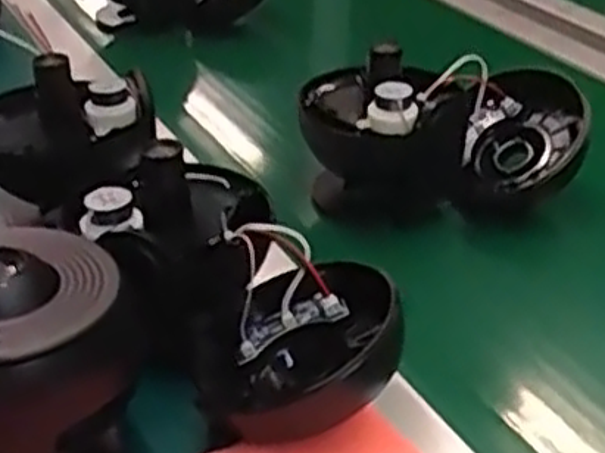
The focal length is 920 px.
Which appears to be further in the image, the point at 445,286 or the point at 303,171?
the point at 303,171

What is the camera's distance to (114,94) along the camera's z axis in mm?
576

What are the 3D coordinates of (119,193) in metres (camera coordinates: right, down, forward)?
(-0.094, -0.017, 0.474)

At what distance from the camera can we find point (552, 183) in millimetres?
621

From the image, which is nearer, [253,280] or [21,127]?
[253,280]

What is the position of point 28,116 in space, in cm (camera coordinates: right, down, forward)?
(-18.5, -7.4, 62.3)

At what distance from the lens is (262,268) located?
513mm

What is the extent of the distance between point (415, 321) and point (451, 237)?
8.8 centimetres

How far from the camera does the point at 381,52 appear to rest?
0.605 metres

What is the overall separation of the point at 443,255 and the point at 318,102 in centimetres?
14.0

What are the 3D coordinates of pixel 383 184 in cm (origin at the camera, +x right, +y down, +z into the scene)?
(5.5, -2.8, 63.2)

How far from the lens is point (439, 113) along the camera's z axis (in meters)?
0.582

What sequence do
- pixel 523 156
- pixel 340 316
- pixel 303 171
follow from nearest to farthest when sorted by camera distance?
pixel 340 316
pixel 523 156
pixel 303 171

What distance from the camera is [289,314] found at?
49.9 centimetres

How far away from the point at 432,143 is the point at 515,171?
0.093m

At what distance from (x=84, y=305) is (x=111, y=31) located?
613 millimetres

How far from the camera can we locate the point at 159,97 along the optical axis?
1006 millimetres

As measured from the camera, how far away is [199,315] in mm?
487

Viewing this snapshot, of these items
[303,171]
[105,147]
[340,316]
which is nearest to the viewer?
[340,316]

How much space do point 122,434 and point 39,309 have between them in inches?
4.23

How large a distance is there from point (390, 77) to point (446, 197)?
91mm

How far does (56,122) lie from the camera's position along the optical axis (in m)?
0.601

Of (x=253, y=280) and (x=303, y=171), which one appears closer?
(x=253, y=280)
